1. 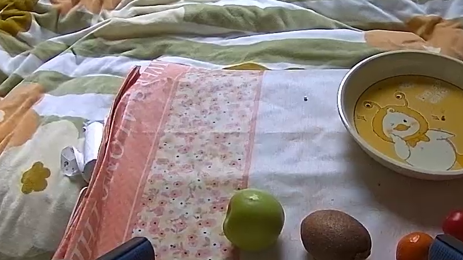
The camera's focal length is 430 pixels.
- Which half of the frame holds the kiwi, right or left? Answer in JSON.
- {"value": "right"}
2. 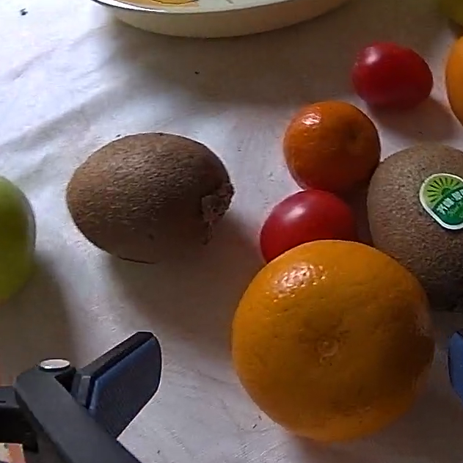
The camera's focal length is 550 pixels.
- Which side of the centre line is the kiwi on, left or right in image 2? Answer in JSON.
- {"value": "left"}
